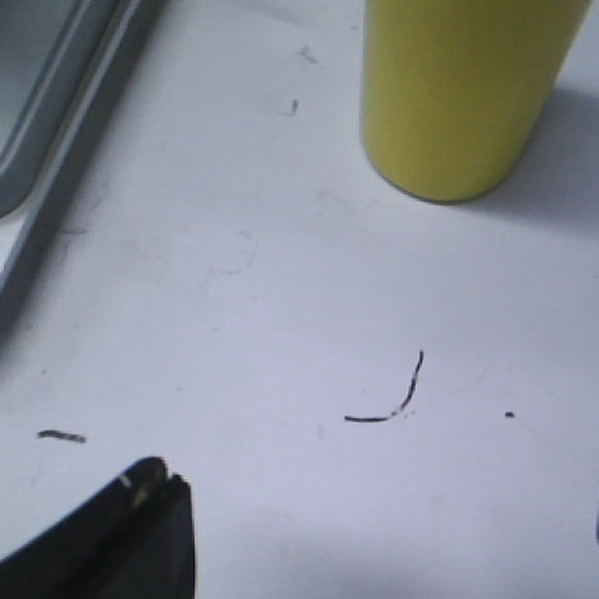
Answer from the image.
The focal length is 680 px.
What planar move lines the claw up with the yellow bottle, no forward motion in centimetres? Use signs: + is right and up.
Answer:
(+1.8, +6.8)
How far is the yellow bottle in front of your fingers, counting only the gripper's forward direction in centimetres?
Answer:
9.8
